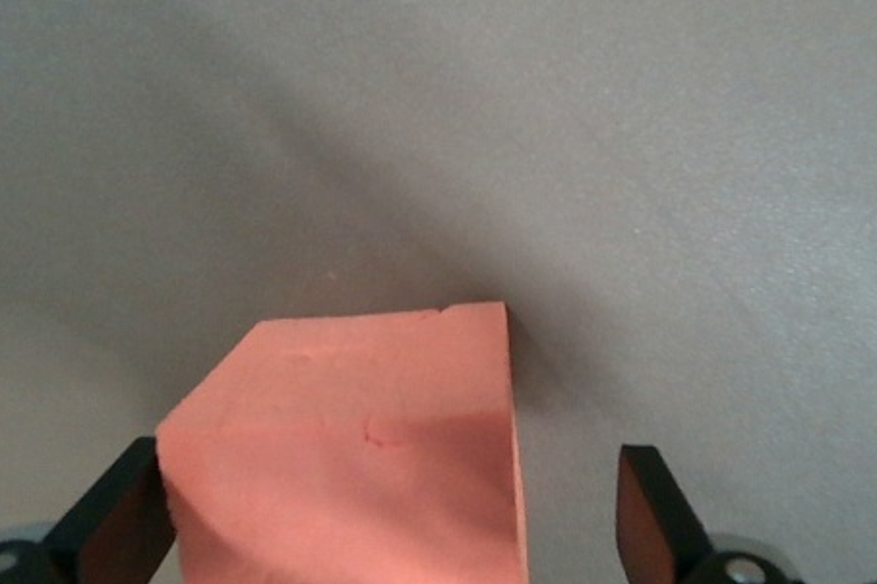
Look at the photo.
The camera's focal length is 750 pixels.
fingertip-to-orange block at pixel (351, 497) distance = 3.8 cm.
